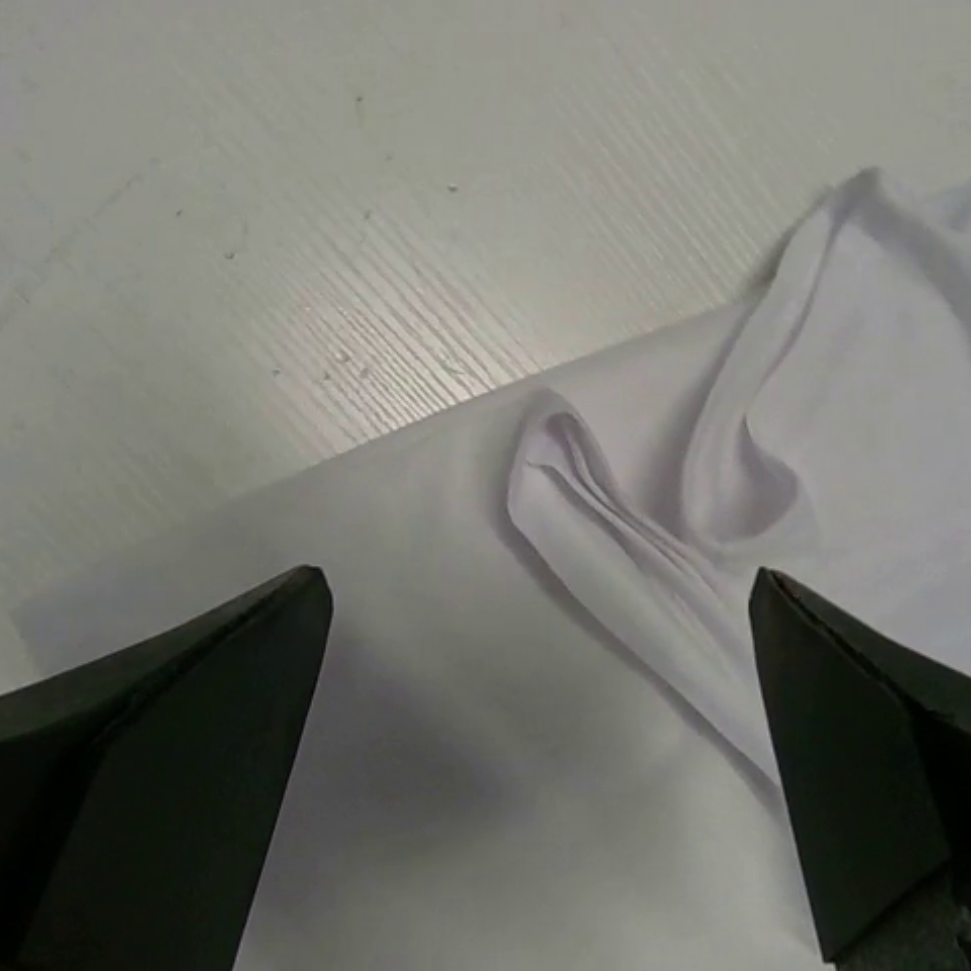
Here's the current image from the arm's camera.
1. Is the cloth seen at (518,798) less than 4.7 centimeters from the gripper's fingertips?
no
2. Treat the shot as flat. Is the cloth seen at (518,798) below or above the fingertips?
below
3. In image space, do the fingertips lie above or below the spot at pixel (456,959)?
above
